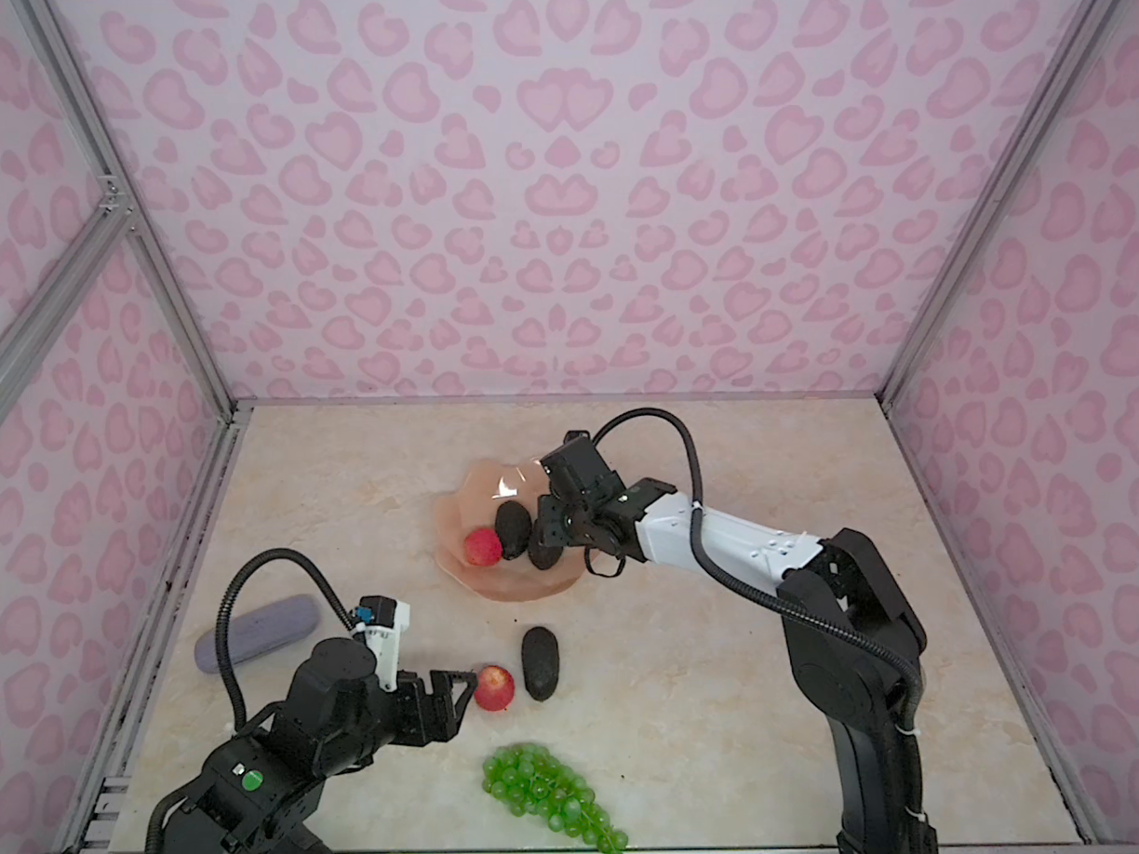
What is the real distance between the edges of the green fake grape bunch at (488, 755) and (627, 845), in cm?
18.0
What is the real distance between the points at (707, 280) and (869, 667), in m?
0.71
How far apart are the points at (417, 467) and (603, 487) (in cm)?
45.9
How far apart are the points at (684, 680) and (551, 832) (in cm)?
26.0
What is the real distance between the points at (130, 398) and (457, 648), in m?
0.59
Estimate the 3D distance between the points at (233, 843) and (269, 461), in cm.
73.9
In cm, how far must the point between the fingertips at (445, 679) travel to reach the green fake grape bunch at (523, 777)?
14.5
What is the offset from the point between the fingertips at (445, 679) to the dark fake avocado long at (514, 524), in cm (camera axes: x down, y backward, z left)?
-15.2, -24.4, -7.5
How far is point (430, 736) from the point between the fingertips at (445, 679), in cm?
10.7
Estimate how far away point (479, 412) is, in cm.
122.5
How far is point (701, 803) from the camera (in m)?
0.81
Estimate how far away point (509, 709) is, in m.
0.88
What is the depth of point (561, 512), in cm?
87.9
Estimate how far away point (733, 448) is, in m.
1.17
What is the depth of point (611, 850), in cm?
76.7
